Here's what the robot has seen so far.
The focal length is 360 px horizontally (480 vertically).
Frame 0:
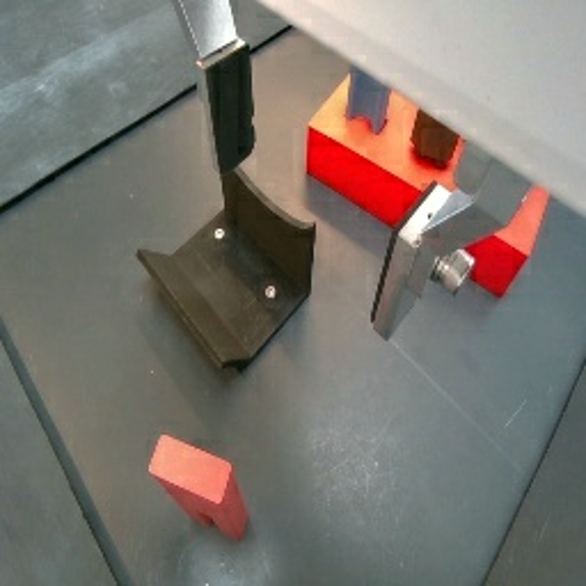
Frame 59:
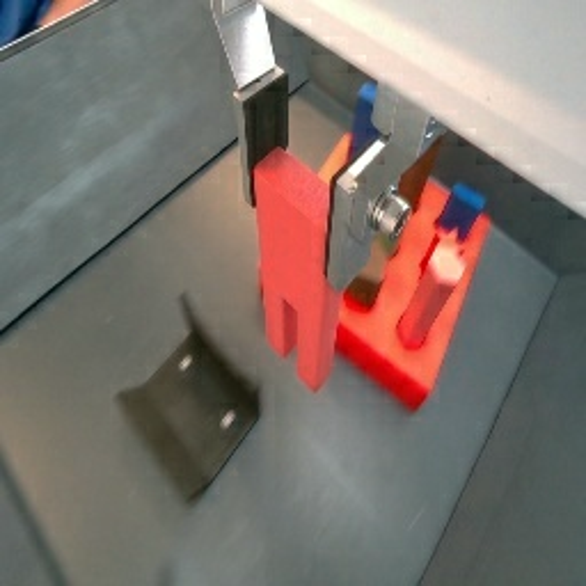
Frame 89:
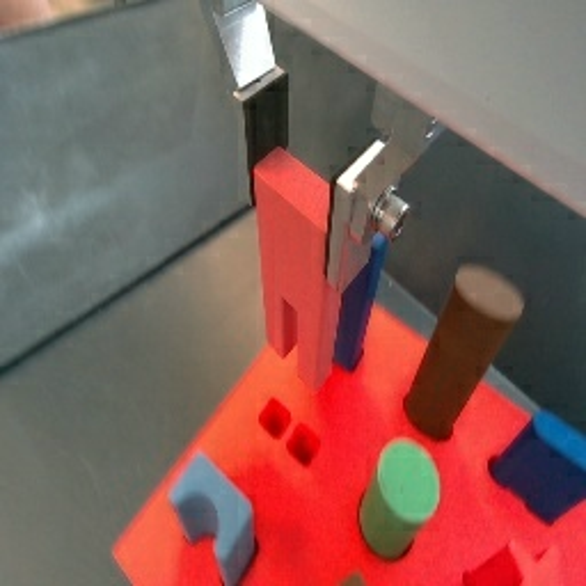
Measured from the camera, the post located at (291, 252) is 0.15 m away.
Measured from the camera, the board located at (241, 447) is 0.24 m away.
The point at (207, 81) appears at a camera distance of 0.43 m.
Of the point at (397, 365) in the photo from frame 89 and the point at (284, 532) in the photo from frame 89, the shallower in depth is the point at (284, 532) in the photo from frame 89.
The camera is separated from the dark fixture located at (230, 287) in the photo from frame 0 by 0.34 m.
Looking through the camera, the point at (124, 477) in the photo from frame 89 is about 0.28 m away.
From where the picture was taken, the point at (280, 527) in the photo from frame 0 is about 0.26 m away.
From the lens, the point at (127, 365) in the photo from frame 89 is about 0.33 m away.
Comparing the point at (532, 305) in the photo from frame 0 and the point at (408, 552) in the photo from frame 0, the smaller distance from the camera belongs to the point at (408, 552) in the photo from frame 0.
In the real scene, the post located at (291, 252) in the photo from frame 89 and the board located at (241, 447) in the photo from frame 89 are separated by 0.13 m, point to point.
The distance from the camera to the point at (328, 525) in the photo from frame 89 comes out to 0.22 m.
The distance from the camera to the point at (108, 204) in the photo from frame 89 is 0.37 m.
